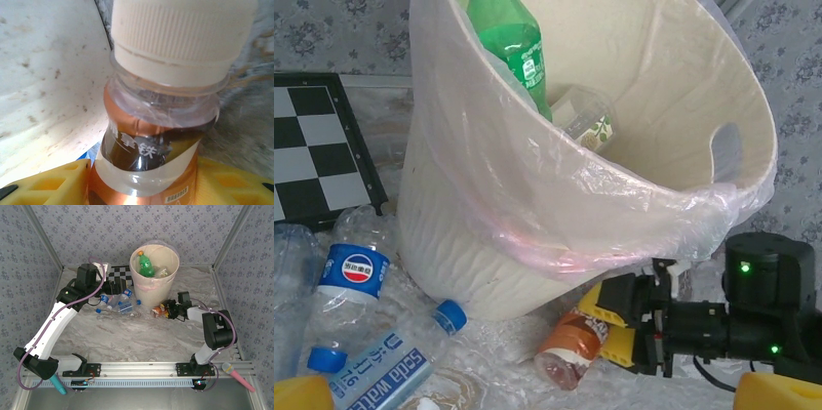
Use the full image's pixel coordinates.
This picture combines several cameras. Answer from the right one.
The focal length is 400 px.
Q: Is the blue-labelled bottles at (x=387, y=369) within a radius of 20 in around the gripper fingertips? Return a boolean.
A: True
